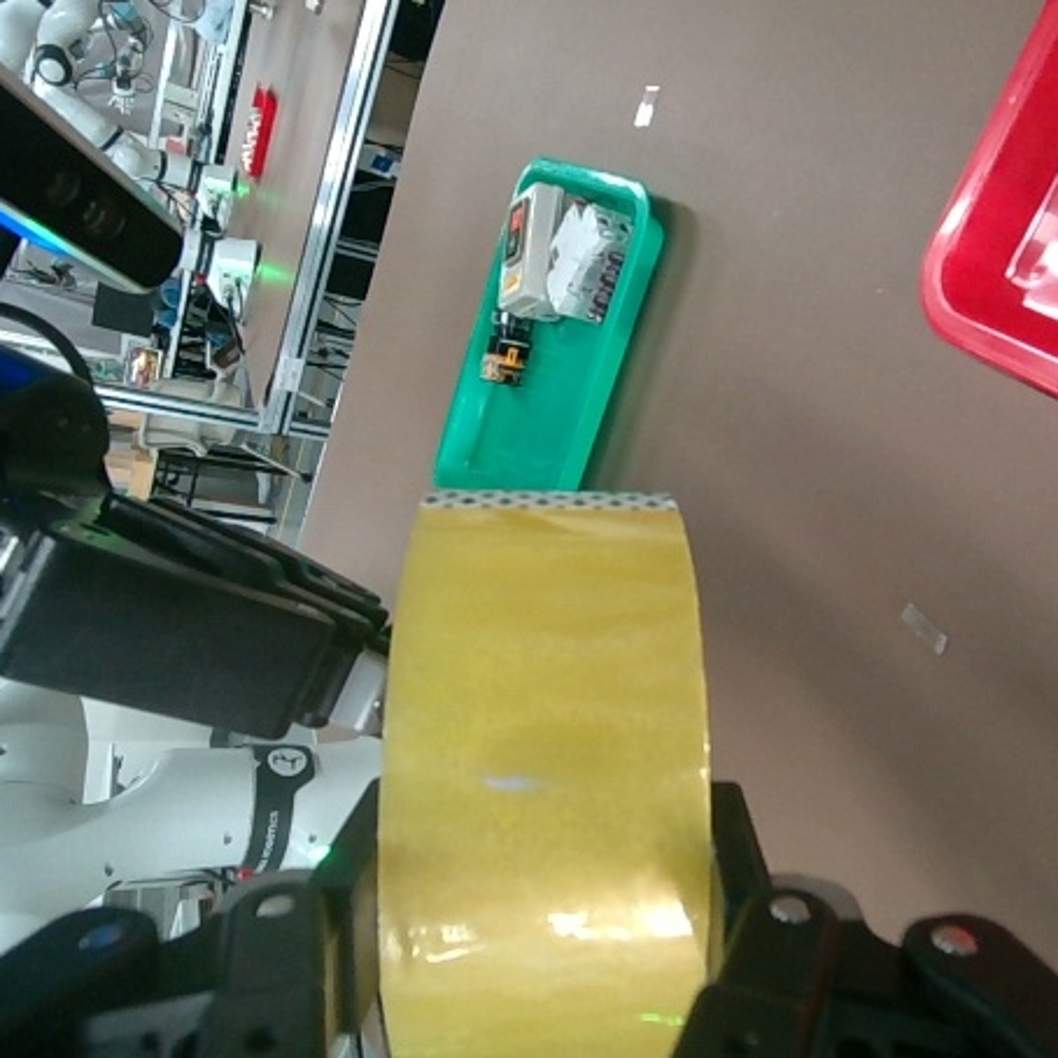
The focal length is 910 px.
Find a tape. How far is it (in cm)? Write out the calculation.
Position in the image: (546, 707)
Edges: (383, 776), (709, 776)
Span in the image = 709 − 383 = 326 px
Real span ≈ 4.8 cm
Distance from the camera = focal length × real span / span in the image = 910 × 4.8 / 326 = 13.4 cm
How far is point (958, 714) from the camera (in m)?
0.385
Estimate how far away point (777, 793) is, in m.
0.471
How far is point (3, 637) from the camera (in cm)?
19.8
